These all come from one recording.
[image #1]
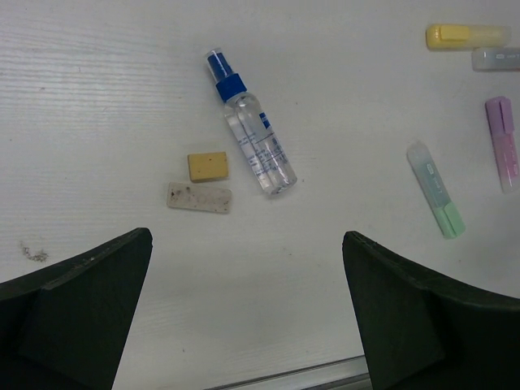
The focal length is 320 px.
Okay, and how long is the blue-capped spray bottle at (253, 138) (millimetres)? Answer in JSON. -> {"value_mm": 129}
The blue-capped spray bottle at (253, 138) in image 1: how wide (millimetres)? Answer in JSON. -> {"value_mm": 32}
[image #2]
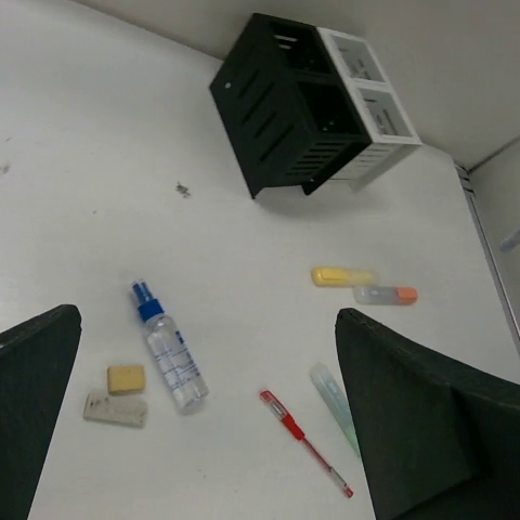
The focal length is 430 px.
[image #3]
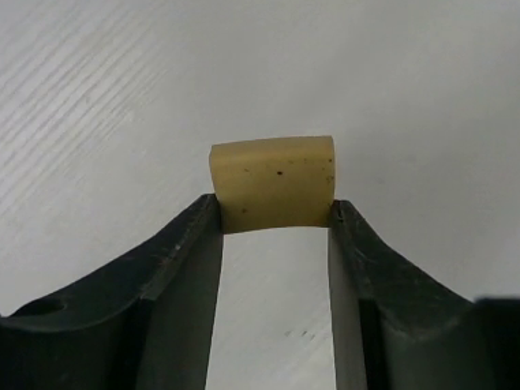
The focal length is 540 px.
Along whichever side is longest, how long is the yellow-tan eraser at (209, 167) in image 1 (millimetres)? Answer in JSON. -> {"value_mm": 34}
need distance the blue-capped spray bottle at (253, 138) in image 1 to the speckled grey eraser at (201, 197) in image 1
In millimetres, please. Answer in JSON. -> {"value_mm": 67}
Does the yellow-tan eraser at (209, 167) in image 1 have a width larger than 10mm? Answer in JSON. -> {"value": true}
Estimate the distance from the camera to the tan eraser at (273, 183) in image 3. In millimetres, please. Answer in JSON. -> {"value_mm": 137}
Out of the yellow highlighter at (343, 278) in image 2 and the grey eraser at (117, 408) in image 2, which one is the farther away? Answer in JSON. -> {"value": "yellow highlighter"}
